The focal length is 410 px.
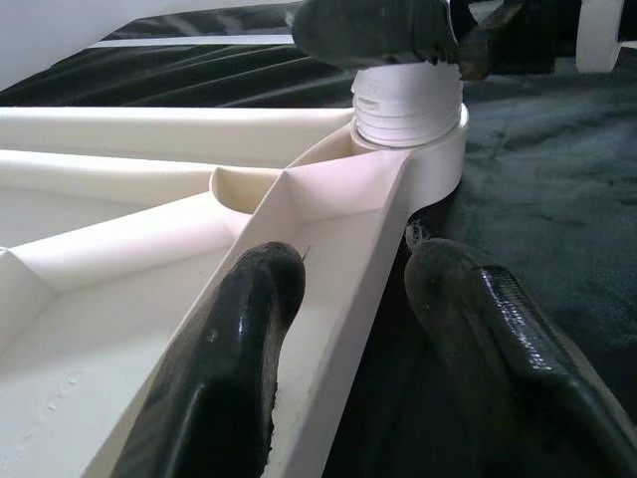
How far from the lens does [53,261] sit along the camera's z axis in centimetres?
22.7

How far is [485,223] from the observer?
22.1cm

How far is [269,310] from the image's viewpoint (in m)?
0.072

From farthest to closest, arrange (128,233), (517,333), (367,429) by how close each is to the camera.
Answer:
(128,233) > (367,429) > (517,333)

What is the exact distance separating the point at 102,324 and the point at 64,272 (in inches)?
1.74

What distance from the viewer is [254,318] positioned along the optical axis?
2.62 inches

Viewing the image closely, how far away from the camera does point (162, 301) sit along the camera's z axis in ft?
0.708

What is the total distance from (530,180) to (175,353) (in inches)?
9.12

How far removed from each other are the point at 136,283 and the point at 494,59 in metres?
0.212

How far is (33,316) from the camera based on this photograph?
9.14 inches

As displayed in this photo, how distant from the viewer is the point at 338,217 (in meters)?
0.229

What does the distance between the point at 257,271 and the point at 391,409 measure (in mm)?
109

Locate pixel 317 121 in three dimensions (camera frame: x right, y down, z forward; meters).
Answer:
(-0.004, -0.076, 0.262)

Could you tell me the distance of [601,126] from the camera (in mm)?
259

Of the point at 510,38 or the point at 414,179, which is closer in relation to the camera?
the point at 510,38

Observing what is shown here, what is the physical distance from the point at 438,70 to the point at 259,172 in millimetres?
105

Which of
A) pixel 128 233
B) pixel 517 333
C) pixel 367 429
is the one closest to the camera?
pixel 517 333

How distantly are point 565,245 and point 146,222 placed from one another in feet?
0.704

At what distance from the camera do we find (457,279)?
75 mm

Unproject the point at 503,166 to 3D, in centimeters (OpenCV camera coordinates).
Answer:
(11.4, -4.6, 25.2)

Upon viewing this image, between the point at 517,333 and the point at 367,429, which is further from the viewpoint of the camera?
the point at 367,429

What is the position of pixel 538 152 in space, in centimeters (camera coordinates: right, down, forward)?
(13.8, -5.5, 25.4)

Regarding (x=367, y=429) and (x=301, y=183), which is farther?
(x=301, y=183)
